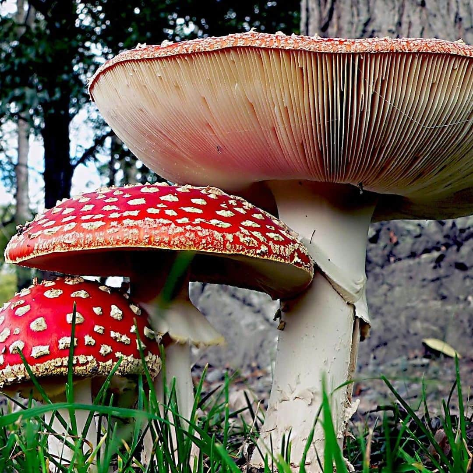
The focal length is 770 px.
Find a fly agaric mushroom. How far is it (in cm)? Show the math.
Position in the image: (154, 247)
Edge pixels: (22, 231), (310, 276)
Apparent span = sqrt((310 - 22)^2 + (276 - 231)^2) = 291 px
Real span: about 10.0 cm
Distance = focal length * real span / apparent span = 770 * 10.0 / 291 = 26.5 cm
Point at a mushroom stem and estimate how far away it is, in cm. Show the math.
Position in the image: (319, 315)
Edge pixels: (296, 469), (336, 185)
Apparent span = sqrt((336 - 296)^2 + (469 - 185)^2) = 287 px
Real span: about 11.1 cm
Distance = focal length * real span / apparent span = 770 * 11.1 / 287 = 29.8 cm
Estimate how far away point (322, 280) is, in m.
0.30
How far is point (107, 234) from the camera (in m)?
0.24
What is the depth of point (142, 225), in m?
0.25
